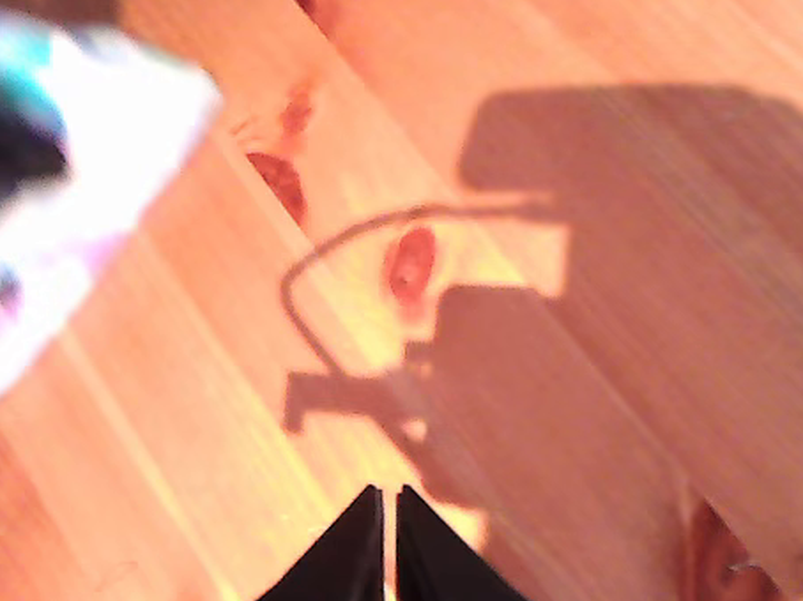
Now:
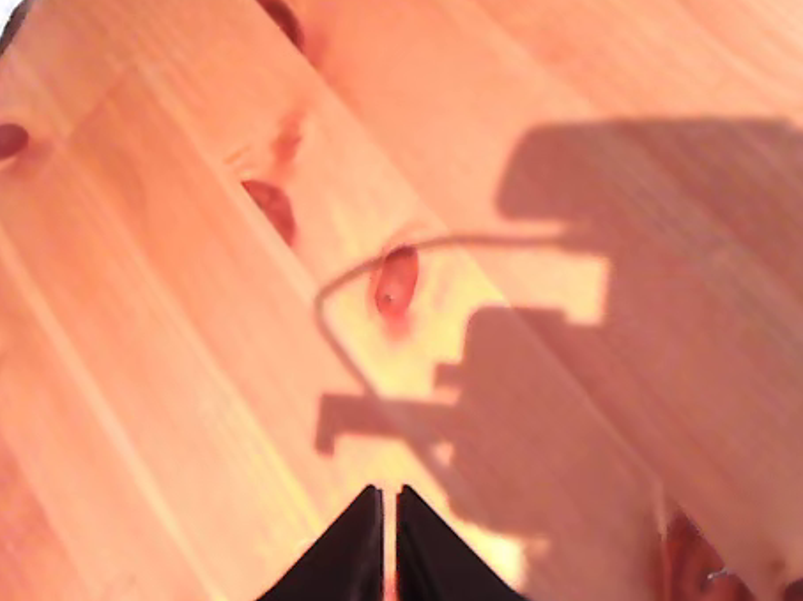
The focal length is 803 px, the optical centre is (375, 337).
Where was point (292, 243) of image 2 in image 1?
[300, 219]
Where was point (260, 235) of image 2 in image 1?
[268, 212]
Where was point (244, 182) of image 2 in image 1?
[250, 155]
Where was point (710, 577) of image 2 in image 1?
[733, 568]
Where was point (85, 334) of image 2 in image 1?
[81, 312]
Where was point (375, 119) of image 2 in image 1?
[391, 92]
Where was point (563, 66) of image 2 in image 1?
[591, 41]
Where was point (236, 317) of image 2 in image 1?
[242, 296]
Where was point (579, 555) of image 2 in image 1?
[599, 546]
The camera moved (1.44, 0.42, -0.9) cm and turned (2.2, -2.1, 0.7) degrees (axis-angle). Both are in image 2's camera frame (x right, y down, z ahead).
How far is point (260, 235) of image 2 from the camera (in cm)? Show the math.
In image 1: (268, 212)
Lens distortion: small
With the camera's turn undone = (268, 212) rotated by (-2.2, 2.1, -0.7) degrees = (297, 245)
Parallax in x = 297 - 260 = 37 px
Pixels from centre = 297 - 375 = -78 px
Depth = (focal length × move right - pixels from centre × move ahead) / parallax = (803 × 1.44 - (-78) × (-0.9)) / 37 = (1156.32 - 70.2) / 37 = 1086.12 / 37 = 29.4 cm
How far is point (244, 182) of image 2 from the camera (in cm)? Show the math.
In image 1: (250, 155)
Lens distortion: small
With the camera's turn undone = (250, 155) rotated by (-2.2, 2.1, -0.7) degrees = (279, 189)
Parallax in x = 279 - 244 = 35 px
Pixels from centre = 279 - 375 = -96 px
Depth = (focal length × move right - pixels from centre × move ahead) / parallax = (803 × 1.44 - (-96) × (-0.9)) / 35 = (1156.32 - 86.4) / 35 = 1069.92 / 35 = 30.6 cm
